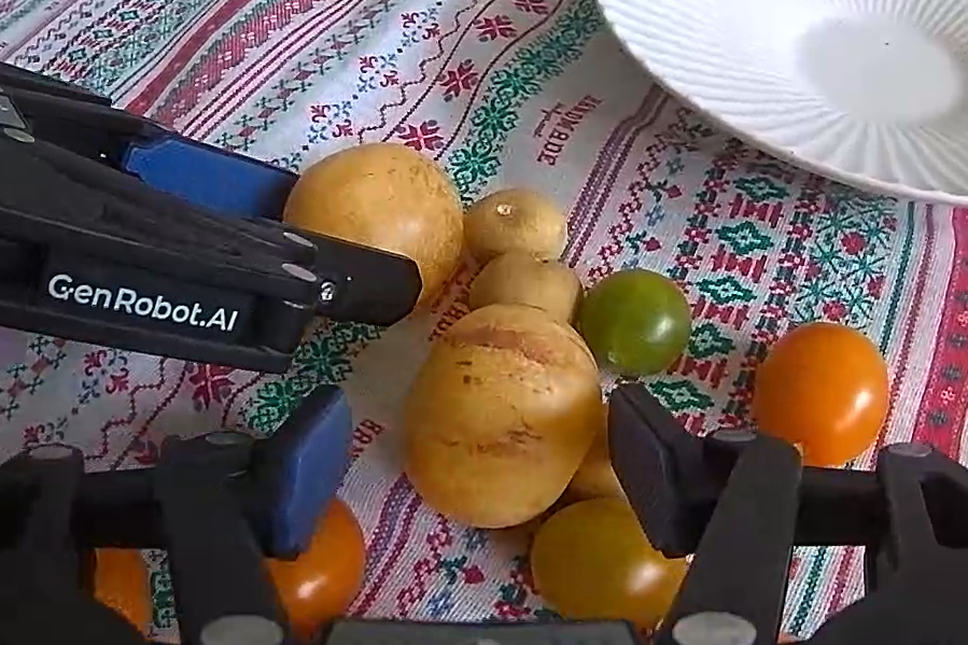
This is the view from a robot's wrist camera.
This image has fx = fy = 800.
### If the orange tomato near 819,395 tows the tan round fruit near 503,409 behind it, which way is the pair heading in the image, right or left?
right

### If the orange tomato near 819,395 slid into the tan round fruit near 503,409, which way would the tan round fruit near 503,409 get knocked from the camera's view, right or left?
left

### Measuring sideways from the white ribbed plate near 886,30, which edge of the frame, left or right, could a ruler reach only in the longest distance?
left

